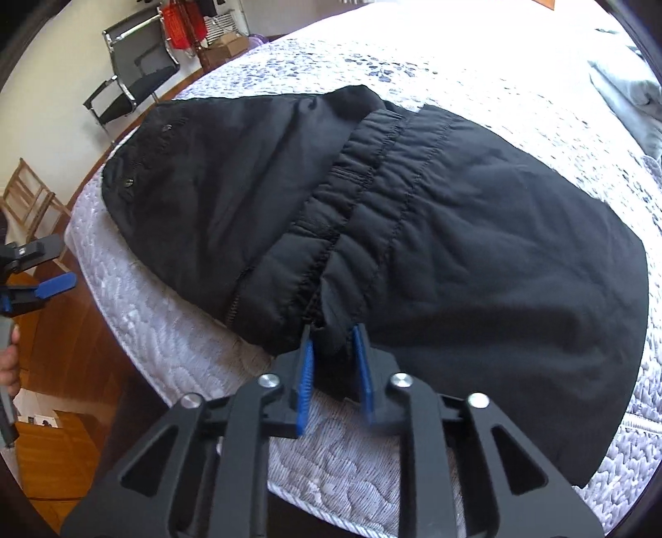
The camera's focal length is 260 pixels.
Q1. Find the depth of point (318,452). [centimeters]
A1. About 14.4 centimeters.

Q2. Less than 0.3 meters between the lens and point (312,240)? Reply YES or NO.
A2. YES.

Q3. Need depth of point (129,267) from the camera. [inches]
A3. About 8.7 inches.

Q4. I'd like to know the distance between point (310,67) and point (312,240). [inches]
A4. About 17.2 inches.

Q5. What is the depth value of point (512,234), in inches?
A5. About 5.0 inches.

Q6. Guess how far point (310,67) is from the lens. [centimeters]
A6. About 37.1 centimeters.

